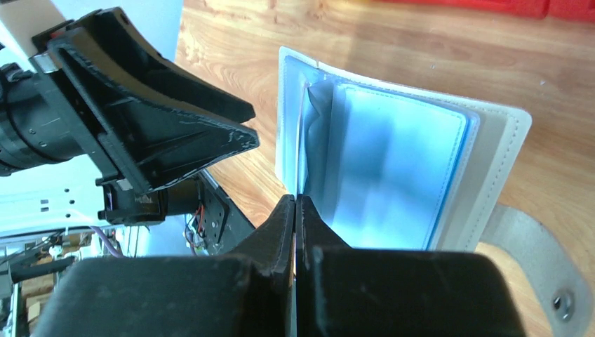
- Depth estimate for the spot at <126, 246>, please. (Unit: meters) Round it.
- ~0.98 m
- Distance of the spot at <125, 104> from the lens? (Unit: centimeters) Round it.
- ~17 cm
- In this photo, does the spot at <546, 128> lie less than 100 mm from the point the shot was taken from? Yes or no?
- No
